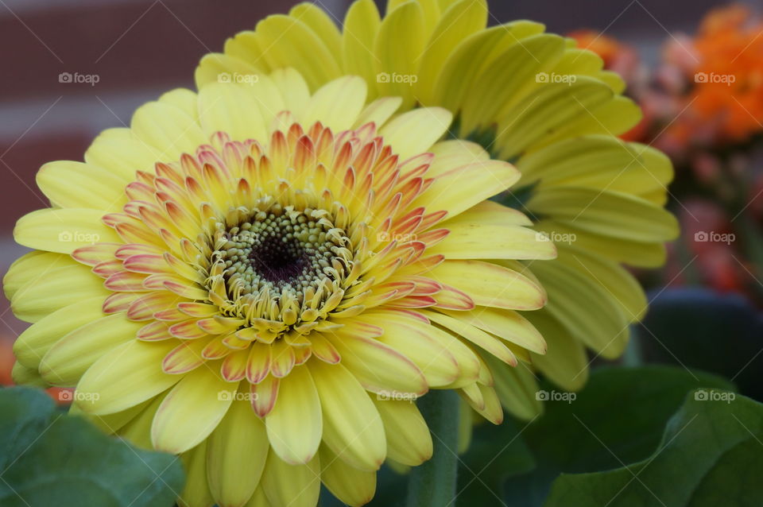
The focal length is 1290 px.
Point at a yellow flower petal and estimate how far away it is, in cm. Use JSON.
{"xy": [349, 417], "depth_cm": 20.6}
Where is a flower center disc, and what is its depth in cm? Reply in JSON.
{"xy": [279, 264], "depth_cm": 24.6}
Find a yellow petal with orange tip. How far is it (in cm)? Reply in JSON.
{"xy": [493, 242], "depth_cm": 22.2}
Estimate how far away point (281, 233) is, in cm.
25.1
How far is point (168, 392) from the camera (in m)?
0.214
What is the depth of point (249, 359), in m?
0.217
